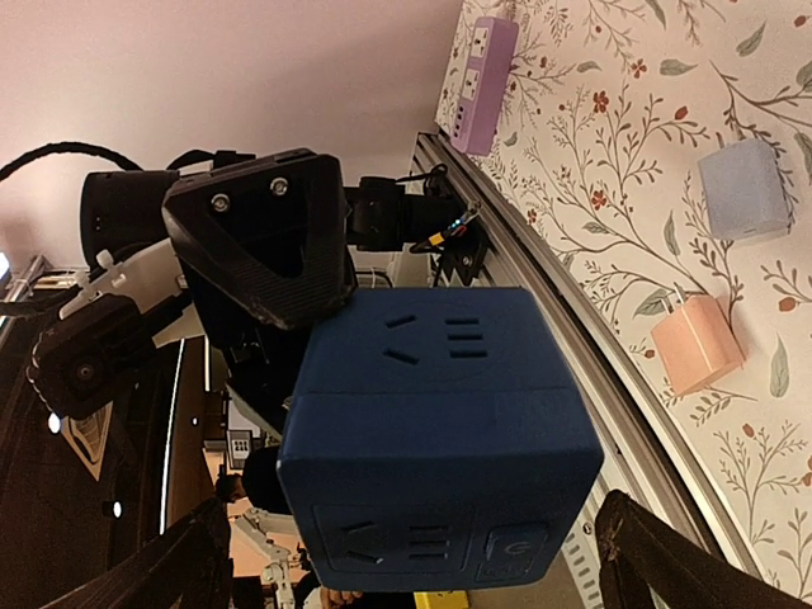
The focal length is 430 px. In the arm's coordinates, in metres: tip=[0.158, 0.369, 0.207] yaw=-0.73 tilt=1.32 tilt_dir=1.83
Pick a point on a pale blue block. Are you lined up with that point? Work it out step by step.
Pale blue block: at (749, 190)
Where the gripper would land if lowered straight down: (412, 525)
Offset right in the image ≈ 0.000 m
Offset up in the image ≈ 0.108 m
Image right, in the arm's axes = (cos(yaw), sin(yaw)) = (cos(-0.73), sin(-0.73)) = (0.745, -0.667)
Image up, in the arm's axes = (-sin(yaw), cos(yaw)) = (0.667, 0.745)
Move = offset right · image right + offset up · image up = 0.000 · (0.745, -0.667) + 0.108 · (0.667, 0.745) = (0.072, 0.080) m
New position = tip + move = (0.158, 0.369) + (0.072, 0.080) = (0.230, 0.449) m
Length of the move = √(0.072² + 0.080²) = 0.108 m
Lined up (within 0.02 m)? 0.108 ≥ 0.02, so no
